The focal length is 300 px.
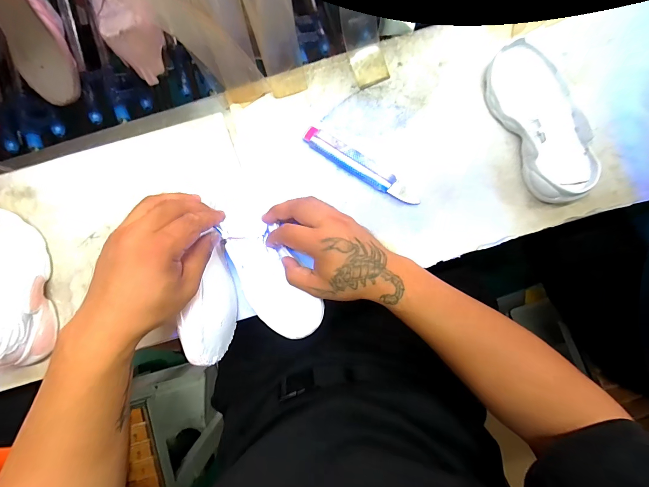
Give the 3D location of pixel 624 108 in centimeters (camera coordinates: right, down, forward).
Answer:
(38.1, -17.1, 38.4)

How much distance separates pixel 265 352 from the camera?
0.456m

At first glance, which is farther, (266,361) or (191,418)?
(191,418)

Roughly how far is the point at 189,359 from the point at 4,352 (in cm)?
21.7

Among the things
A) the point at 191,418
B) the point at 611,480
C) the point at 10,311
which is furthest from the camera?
the point at 191,418

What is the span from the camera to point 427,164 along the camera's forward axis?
1.256 ft

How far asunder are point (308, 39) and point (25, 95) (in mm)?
432

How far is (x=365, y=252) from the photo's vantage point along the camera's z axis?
12.32 inches

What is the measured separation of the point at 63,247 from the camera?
1.329ft

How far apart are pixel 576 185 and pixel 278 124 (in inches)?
14.36

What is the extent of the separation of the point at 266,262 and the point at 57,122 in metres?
0.398

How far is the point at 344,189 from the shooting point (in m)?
0.391

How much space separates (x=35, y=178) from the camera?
40.4 centimetres

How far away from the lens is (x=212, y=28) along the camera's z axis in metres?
0.311

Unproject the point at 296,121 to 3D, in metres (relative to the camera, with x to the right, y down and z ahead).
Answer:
(-0.036, -0.159, 0.395)

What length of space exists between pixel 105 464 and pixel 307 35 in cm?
55.0

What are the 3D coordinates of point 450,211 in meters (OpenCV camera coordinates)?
(0.161, -0.040, 0.385)

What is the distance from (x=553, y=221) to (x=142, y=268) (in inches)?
17.82

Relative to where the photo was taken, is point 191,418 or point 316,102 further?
point 191,418

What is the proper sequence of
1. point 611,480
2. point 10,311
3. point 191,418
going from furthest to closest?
point 191,418, point 10,311, point 611,480

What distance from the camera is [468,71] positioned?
38.8 cm

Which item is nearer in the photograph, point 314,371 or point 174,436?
point 314,371

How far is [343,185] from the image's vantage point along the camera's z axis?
0.391 m
